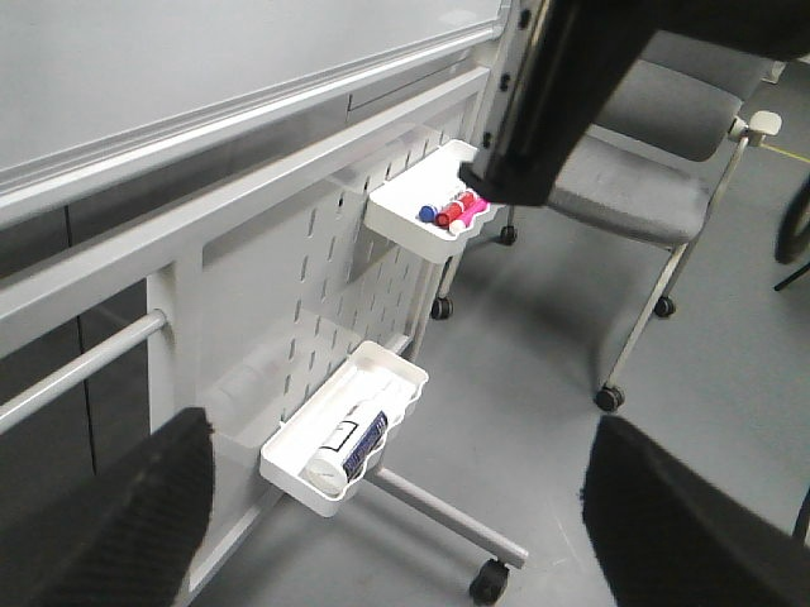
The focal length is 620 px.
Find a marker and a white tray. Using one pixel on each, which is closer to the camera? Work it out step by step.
Marker: pixel (471, 214), depth ≈ 59.2 cm
White tray: pixel (372, 366), depth ≈ 70.5 cm
Compare the depths: 59.2 < 70.5
Answer: marker
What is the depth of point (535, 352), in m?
1.635
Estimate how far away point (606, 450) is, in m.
0.106
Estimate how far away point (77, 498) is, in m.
0.081
